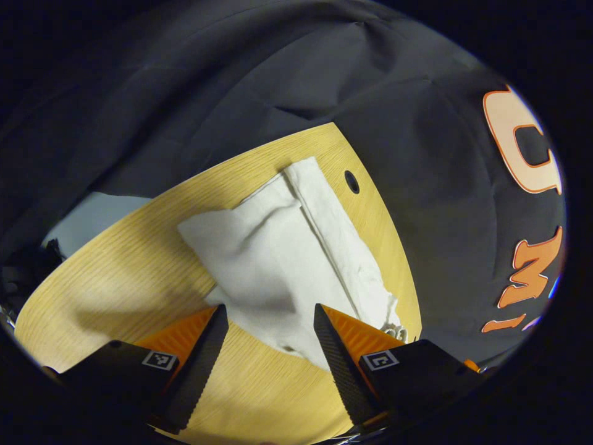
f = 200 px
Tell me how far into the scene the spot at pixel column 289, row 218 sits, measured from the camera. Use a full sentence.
The camera depth at the spot at pixel column 289, row 218 is 8.2 inches.

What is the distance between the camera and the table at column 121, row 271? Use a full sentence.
The table at column 121, row 271 appears at a camera distance of 3.4 inches.

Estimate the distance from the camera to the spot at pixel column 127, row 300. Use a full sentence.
The spot at pixel column 127, row 300 sits 3.2 inches from the camera.

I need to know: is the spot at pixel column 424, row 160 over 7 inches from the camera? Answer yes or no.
Yes

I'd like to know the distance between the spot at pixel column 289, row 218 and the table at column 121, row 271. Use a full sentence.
From the spot at pixel column 289, row 218 to the table at column 121, row 271 it is 6.5 inches.

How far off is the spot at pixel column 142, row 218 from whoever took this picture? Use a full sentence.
The spot at pixel column 142, row 218 is at a depth of 4.2 inches.

